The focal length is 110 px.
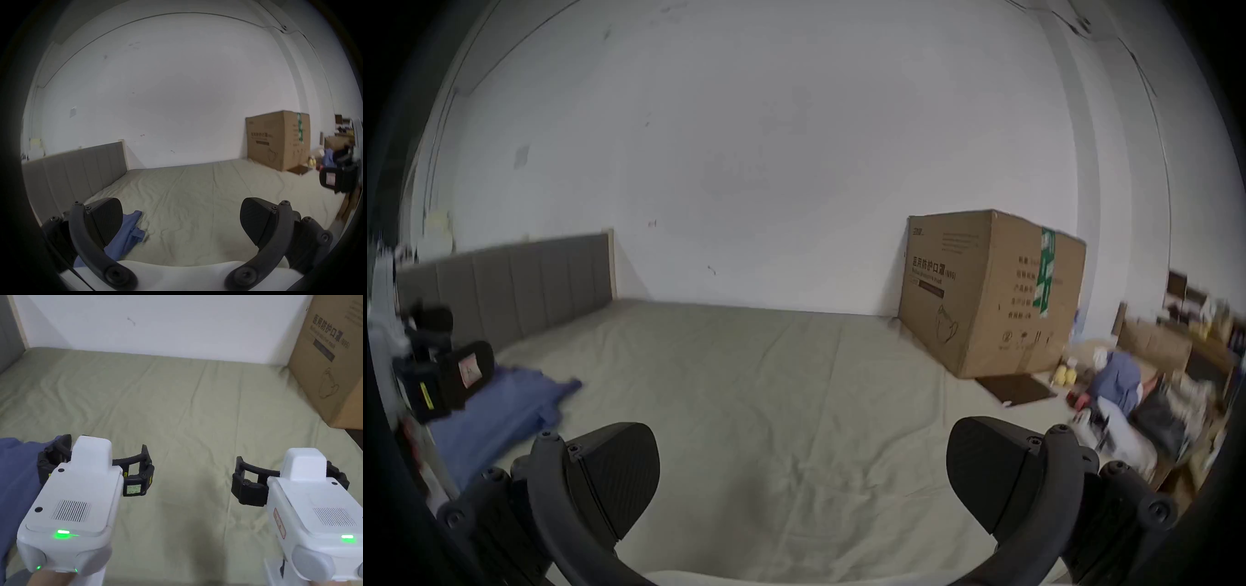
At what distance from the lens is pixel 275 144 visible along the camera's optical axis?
704mm

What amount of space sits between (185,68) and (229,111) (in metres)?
0.743

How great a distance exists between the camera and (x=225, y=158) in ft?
3.971

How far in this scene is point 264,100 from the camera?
1.072 meters

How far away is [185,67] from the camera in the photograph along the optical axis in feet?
3.510

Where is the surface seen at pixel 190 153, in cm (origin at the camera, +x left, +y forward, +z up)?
(-10.3, 121.2, -9.1)

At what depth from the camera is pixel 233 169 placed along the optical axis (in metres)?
0.811

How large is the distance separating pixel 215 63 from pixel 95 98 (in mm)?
1730

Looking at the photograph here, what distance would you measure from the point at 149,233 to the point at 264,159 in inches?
44.56

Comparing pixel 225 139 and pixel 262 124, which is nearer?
pixel 262 124

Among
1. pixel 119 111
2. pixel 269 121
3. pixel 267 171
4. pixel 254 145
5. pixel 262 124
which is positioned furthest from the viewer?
pixel 119 111

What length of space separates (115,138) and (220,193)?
51.26 inches

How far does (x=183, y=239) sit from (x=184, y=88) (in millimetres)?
1279

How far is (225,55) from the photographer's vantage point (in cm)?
100.7

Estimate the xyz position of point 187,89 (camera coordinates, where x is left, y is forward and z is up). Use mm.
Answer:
(-71, 1111, 646)

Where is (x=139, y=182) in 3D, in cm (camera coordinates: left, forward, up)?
(34.7, 81.7, -30.4)

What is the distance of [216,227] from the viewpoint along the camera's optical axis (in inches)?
12.29

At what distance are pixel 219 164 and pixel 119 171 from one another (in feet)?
3.343

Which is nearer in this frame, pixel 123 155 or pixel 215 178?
pixel 215 178

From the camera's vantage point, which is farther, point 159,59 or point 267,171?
point 159,59

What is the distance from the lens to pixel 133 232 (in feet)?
0.965

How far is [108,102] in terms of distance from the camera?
114.3 centimetres

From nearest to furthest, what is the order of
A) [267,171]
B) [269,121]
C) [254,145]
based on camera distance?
[267,171], [269,121], [254,145]
